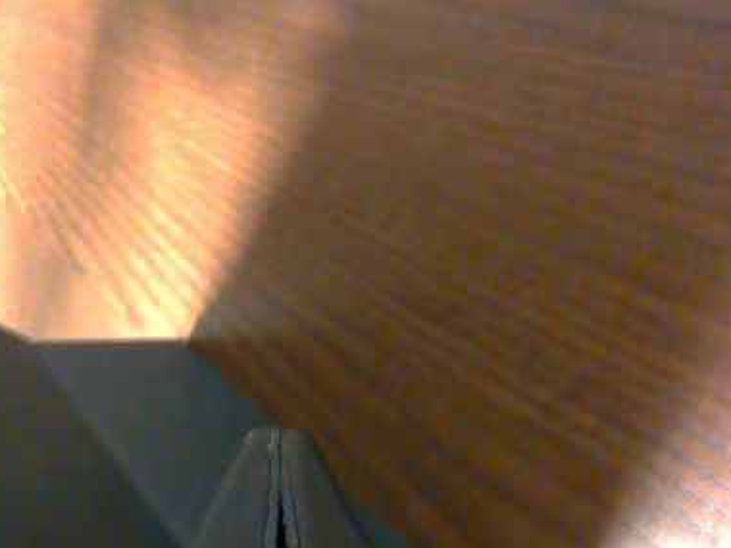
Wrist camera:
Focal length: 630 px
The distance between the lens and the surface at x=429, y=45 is 229 millimetres.
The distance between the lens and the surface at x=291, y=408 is 263 millimetres.
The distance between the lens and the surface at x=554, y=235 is 199 millimetres.
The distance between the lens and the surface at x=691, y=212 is 176 millimetres.
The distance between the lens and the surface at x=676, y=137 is 179 millimetres.
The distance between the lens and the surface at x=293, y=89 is 271 millimetres.
